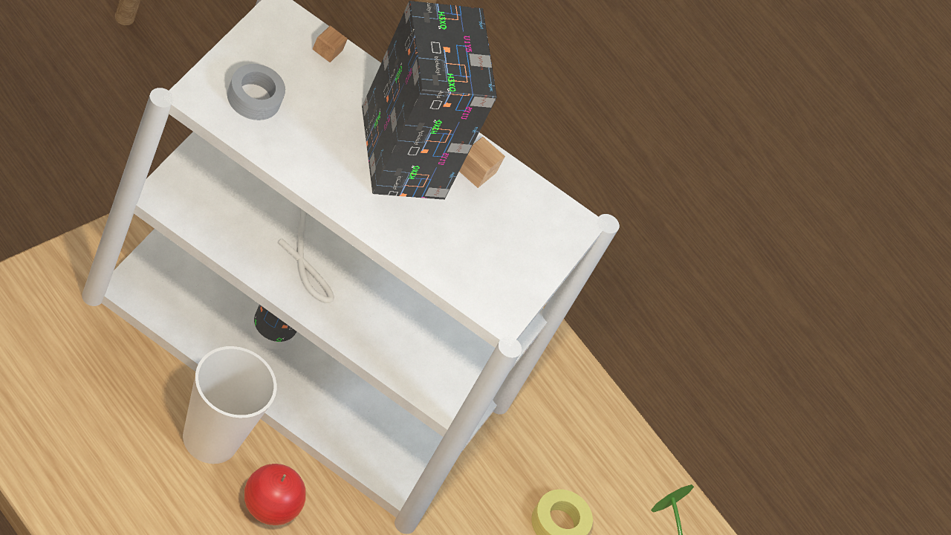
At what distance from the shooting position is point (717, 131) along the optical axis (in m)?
3.96

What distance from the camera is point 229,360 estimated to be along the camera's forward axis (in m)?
2.54

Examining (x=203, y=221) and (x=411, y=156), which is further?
(x=203, y=221)

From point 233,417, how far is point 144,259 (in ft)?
0.86

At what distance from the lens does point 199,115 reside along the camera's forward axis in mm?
2380

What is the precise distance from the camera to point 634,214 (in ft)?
12.55

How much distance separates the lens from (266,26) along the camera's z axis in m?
2.46

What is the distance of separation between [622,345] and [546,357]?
0.92 metres

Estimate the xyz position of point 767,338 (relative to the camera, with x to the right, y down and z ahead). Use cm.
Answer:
(41.8, 10.2, 377.0)

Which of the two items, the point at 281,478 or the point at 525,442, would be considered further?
the point at 525,442

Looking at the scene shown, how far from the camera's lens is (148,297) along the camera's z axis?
2.64m

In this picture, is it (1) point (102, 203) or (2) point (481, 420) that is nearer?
(2) point (481, 420)

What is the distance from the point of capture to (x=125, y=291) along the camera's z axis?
2638 mm

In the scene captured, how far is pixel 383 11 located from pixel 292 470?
1.47 metres

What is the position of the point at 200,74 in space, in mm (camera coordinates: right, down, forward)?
(-251, -176, 2407)

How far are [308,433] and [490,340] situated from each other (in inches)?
13.04

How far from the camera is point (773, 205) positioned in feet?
12.85
